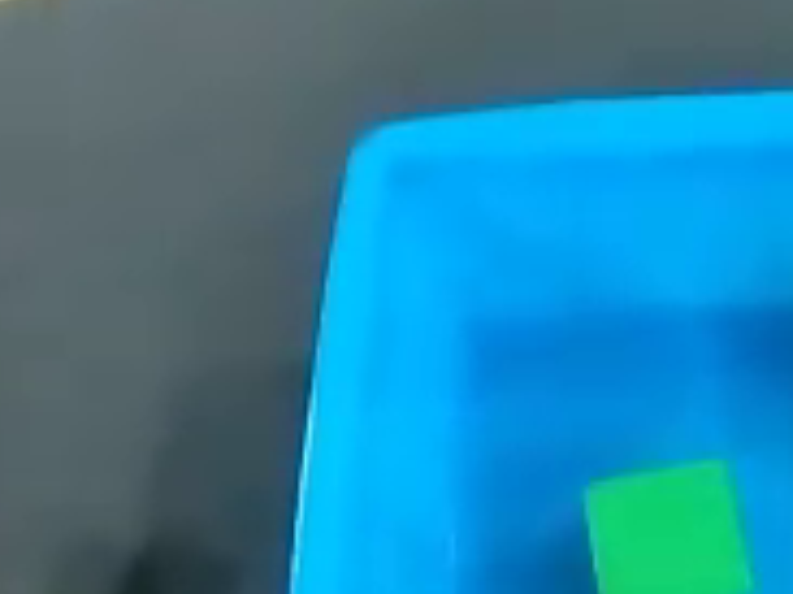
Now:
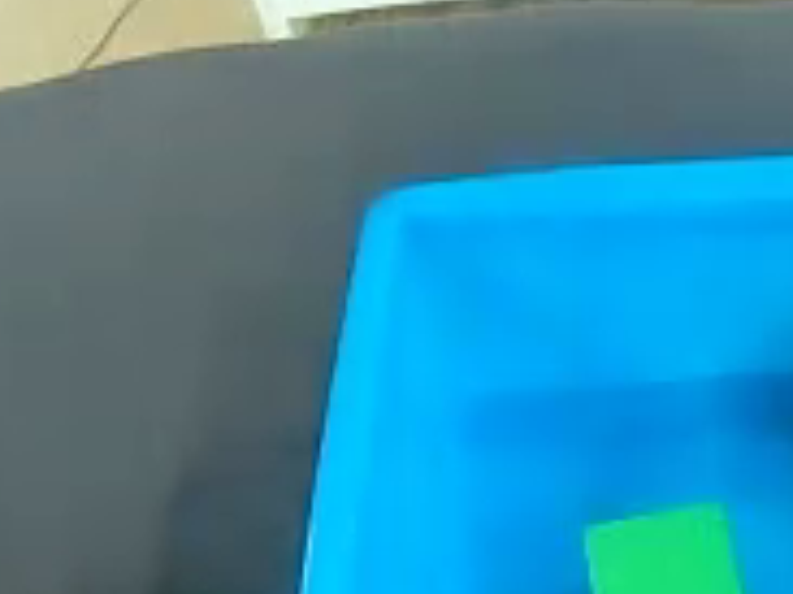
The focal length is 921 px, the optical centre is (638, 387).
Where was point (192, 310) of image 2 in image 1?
[176, 236]
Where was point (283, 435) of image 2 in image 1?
[273, 370]
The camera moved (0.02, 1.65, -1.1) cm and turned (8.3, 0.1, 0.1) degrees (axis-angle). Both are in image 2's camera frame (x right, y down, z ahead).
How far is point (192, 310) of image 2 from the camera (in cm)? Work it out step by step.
In image 1: (176, 236)
Lens distortion: too large to triangulate
Depth: about 27.6 cm
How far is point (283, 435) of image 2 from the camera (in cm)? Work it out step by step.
In image 1: (273, 370)
Lens distortion: too large to triangulate
Depth: about 24.8 cm
